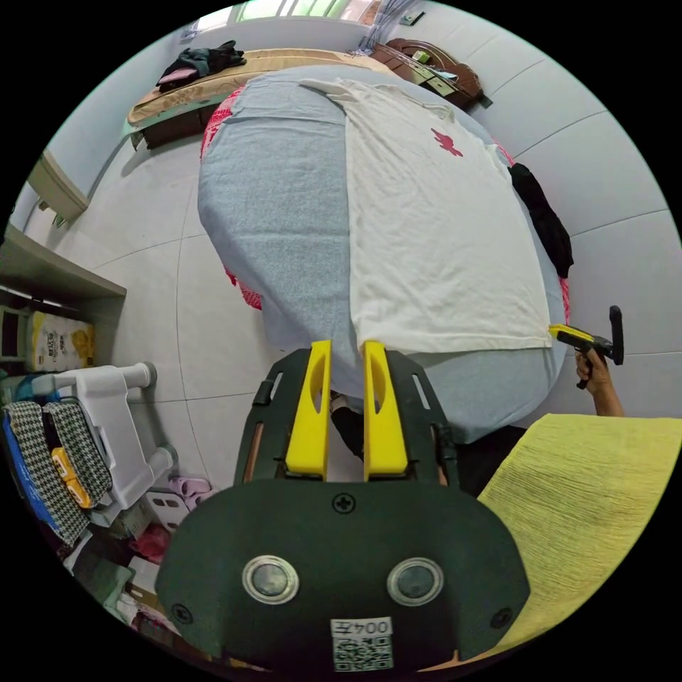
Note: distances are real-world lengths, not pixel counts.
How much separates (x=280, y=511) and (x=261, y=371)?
107.9 cm

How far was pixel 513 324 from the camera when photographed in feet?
1.095

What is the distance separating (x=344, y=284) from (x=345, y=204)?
0.124 m

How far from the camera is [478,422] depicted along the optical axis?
0.295m

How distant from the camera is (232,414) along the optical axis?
0.981 meters

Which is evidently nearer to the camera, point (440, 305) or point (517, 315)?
point (440, 305)

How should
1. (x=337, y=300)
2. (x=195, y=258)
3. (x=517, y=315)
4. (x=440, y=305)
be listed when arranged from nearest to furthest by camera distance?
1. (x=337, y=300)
2. (x=440, y=305)
3. (x=517, y=315)
4. (x=195, y=258)

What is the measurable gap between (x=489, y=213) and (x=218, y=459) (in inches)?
62.46

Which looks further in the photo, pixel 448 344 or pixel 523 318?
pixel 523 318

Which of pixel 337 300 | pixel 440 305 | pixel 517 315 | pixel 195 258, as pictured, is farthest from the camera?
pixel 195 258

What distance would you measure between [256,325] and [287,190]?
91.0cm

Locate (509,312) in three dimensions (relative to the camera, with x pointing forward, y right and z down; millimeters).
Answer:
(332, 349, -74)

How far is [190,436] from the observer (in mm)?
899

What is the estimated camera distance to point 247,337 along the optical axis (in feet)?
3.327

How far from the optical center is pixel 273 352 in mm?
1044

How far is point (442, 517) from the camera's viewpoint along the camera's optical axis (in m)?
0.041

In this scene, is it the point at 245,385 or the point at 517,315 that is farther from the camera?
the point at 245,385

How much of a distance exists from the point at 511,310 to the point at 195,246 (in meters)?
1.461

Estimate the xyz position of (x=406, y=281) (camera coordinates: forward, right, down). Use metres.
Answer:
(0.254, 0.085, -0.089)

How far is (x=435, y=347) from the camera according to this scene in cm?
26.2

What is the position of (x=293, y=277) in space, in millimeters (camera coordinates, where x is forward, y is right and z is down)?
(215, -56, -80)

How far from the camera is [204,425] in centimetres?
93.1
